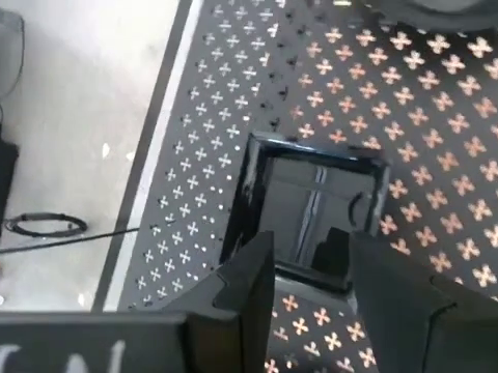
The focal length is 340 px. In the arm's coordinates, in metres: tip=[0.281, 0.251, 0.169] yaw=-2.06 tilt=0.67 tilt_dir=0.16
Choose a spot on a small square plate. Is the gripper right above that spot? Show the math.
Small square plate: pixel (306, 211)
Spot straight below the gripper: (342, 248)
Offset right in the picture ≈ -0.015 m
Offset up in the picture ≈ 0.016 m
Picture right, in the arm's axes = (cos(yaw), sin(yaw)) = (cos(-2.06), sin(-2.06)) = (-0.470, -0.883)
Picture up, in the arm's axes = (-sin(yaw), cos(yaw)) = (0.883, -0.470)
Move = offset right * picture right + offset up * picture up = -0.015 * (-0.470, -0.883) + 0.016 * (0.883, -0.470) = (0.021, 0.006) m
New position = tip + move = (0.281, 0.251) + (0.021, 0.006) = (0.302, 0.257) m
Distance to move = sqrt(0.021^2 + 0.006^2) = 0.022 m
Lined up (within 0.02 m)? 0.022 >= 0.02, so no
